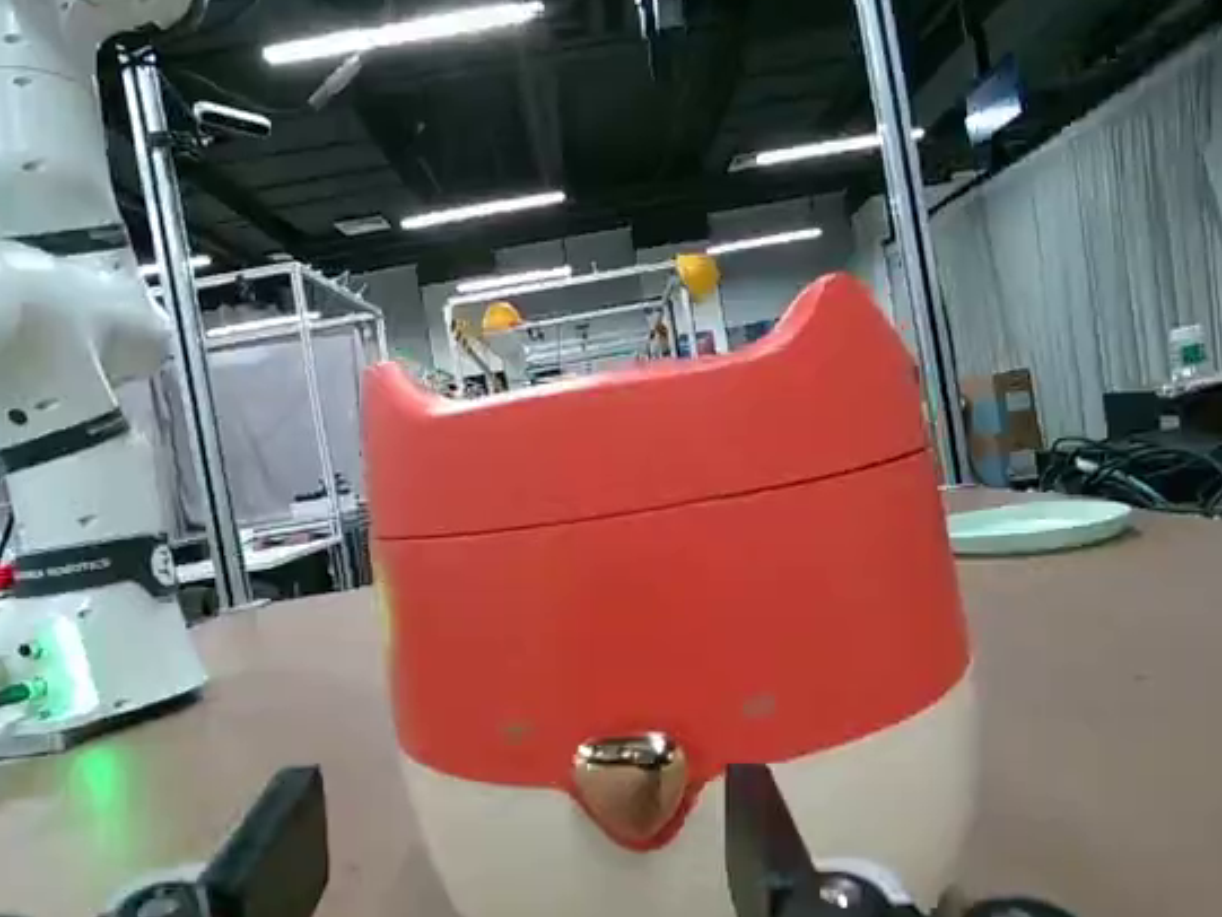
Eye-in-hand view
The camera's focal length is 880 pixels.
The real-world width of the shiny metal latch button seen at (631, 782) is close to 2.7 centimeters.
